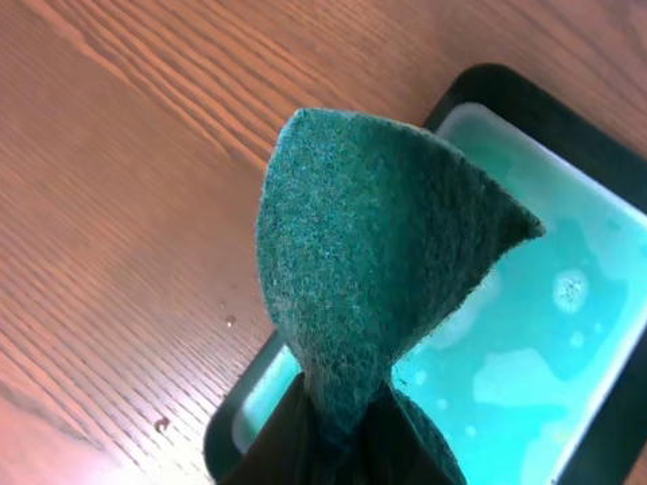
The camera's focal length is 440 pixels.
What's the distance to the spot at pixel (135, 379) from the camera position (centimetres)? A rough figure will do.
~26 cm
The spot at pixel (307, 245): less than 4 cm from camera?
no
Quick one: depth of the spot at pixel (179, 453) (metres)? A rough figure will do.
~0.25 m
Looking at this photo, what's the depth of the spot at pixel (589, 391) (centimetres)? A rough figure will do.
~25 cm
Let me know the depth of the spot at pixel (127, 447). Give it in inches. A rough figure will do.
~10 in
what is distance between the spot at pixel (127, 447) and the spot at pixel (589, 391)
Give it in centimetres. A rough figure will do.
~27 cm
